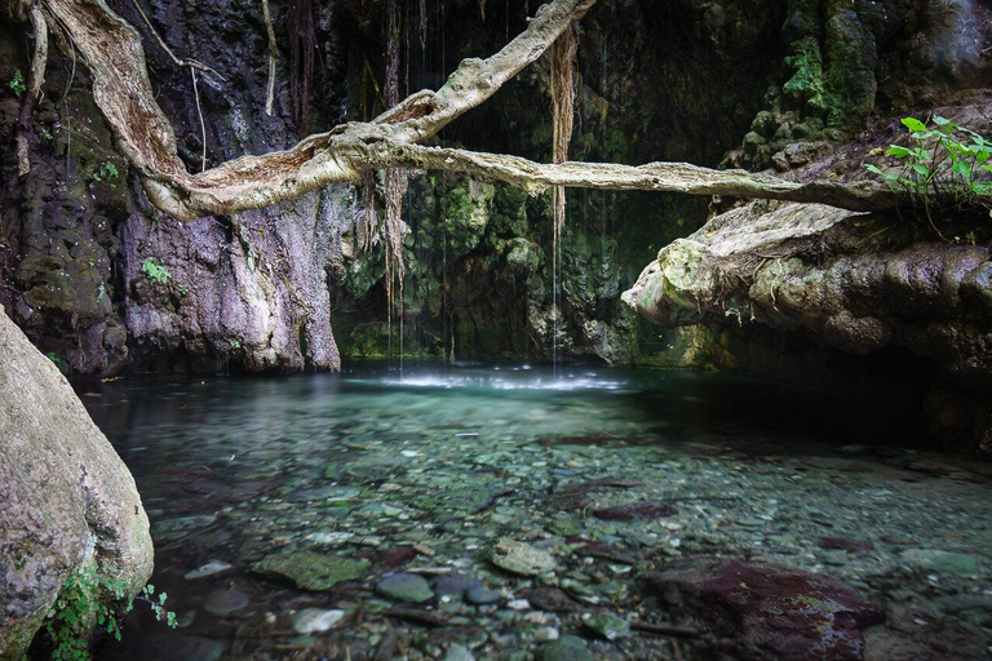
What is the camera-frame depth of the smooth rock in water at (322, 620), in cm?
185.4
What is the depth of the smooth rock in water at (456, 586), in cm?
210.4
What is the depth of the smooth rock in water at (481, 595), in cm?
202.7
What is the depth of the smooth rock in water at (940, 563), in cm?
231.1
